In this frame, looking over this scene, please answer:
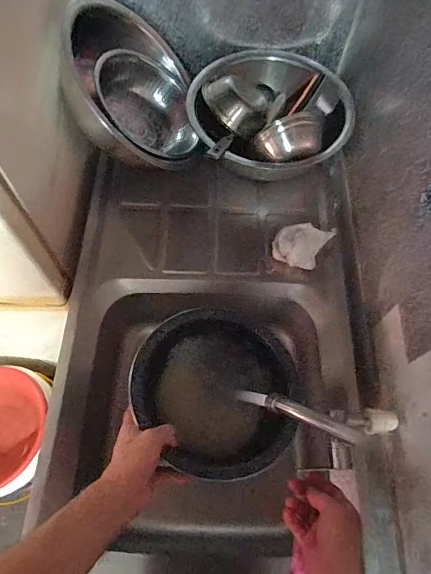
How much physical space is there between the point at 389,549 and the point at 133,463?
42.8cm

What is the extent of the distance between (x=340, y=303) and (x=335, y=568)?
430 mm

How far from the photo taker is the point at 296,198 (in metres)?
0.869

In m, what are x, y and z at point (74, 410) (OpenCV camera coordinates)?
(-0.236, 0.208, 0.679)

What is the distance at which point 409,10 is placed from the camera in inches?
23.85

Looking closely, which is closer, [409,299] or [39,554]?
[39,554]

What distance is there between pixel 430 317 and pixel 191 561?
60.0 cm

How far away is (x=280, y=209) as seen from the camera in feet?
2.799

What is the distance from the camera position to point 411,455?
0.549 m

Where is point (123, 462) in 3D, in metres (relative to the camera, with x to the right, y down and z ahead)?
(-0.101, 0.194, 0.448)

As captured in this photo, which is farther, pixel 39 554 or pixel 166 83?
pixel 166 83

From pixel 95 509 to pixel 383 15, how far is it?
0.873 m

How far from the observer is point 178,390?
0.635m

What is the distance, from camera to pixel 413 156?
58.6 centimetres

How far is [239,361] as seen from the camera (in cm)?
65.1

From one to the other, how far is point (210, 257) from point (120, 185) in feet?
0.832

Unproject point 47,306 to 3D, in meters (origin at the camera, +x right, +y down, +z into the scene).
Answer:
(-0.350, 0.040, 0.846)

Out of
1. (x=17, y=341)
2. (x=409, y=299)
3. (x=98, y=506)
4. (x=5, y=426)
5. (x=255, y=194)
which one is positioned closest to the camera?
(x=98, y=506)

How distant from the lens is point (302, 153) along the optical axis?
0.785m

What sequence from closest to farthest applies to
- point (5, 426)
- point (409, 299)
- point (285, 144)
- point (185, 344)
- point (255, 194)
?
point (409, 299), point (185, 344), point (285, 144), point (255, 194), point (5, 426)

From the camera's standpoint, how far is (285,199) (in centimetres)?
86.6

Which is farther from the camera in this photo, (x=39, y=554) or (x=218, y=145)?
(x=218, y=145)

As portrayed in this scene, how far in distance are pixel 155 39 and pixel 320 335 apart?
686 mm
